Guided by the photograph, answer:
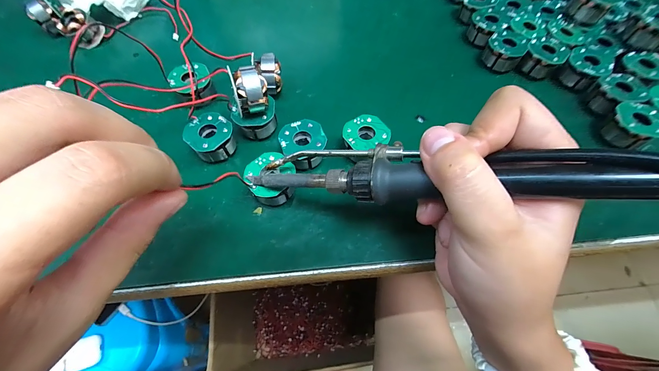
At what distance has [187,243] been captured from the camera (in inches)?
6.91

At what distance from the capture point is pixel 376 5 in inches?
11.62

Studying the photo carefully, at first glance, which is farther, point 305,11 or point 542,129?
point 305,11

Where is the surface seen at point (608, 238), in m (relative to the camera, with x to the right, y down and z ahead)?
(0.174, 0.033, 0.175)

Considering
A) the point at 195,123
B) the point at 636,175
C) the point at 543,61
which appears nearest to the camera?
the point at 636,175

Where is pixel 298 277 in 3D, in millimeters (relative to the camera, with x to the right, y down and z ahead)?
(-19, 56, 169)

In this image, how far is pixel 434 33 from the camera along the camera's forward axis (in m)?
0.28

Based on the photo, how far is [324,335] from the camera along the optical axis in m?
0.77

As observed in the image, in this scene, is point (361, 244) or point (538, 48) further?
point (538, 48)

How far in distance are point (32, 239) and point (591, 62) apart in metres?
0.33

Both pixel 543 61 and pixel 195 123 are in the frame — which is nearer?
pixel 195 123

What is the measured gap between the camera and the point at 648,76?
0.711 ft

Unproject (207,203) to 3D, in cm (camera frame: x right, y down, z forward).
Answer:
(-8.3, 1.2, 19.0)

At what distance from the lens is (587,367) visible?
142mm

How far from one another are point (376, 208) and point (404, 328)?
272 millimetres

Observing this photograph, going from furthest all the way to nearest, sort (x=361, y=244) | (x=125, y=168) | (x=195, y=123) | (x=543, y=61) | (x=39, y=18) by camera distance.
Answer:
(x=39, y=18), (x=543, y=61), (x=195, y=123), (x=361, y=244), (x=125, y=168)

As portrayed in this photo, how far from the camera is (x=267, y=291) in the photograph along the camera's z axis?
84.0 centimetres

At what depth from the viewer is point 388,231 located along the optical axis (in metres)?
0.18

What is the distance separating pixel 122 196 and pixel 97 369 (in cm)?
54.5

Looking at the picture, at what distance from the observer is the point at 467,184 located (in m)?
0.10

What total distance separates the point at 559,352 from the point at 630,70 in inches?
9.19

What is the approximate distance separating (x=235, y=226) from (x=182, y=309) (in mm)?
465

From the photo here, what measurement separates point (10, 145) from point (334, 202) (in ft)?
0.49
